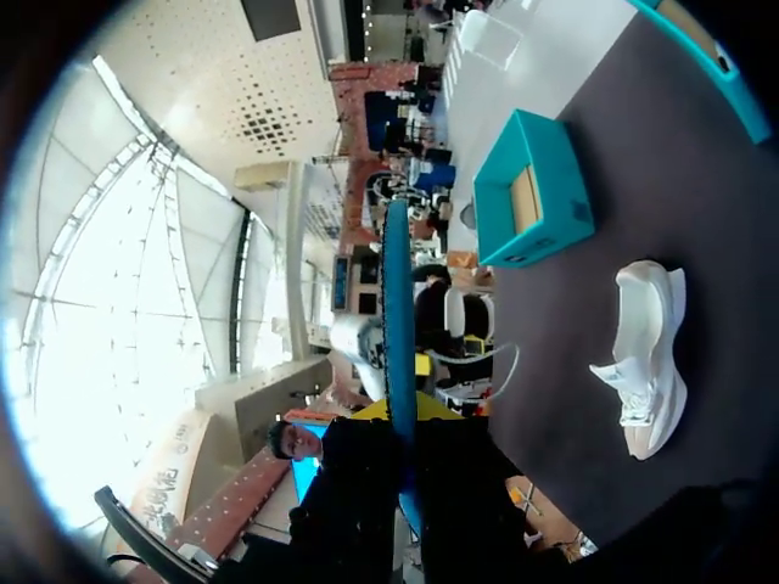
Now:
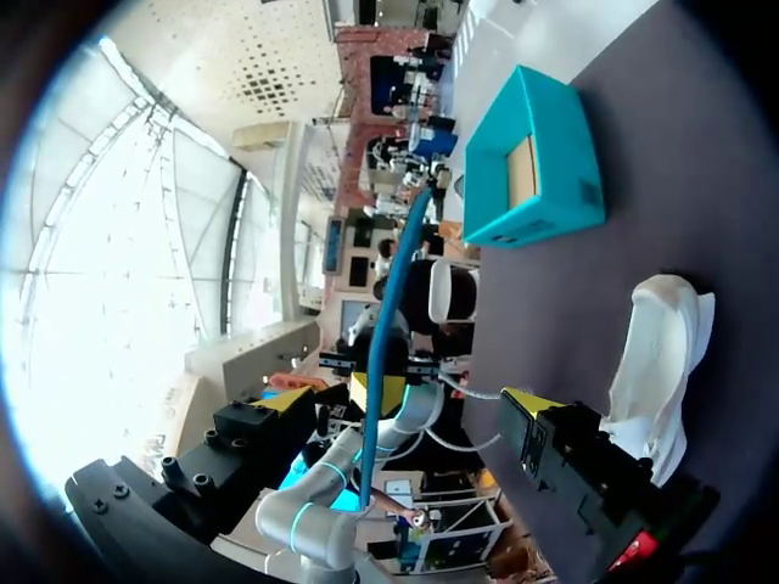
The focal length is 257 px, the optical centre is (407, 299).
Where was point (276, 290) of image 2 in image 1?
[285, 329]
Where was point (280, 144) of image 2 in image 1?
[281, 184]
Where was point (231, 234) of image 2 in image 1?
[238, 274]
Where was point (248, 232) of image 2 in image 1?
[255, 272]
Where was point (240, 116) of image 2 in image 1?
[240, 156]
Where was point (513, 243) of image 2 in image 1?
[522, 262]
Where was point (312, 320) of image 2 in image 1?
[323, 358]
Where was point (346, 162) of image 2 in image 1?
[347, 200]
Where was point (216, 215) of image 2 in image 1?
[221, 256]
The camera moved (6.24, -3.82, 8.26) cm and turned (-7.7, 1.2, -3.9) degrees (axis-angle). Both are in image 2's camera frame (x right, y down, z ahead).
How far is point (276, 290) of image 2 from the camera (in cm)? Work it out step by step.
Match in image 1: (285, 329)
Lens distortion: too large to triangulate
Estimated depth: about 690.1 cm
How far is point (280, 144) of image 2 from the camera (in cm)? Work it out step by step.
Match in image 1: (281, 184)
Lens distortion: too large to triangulate
Estimated depth: about 552.1 cm
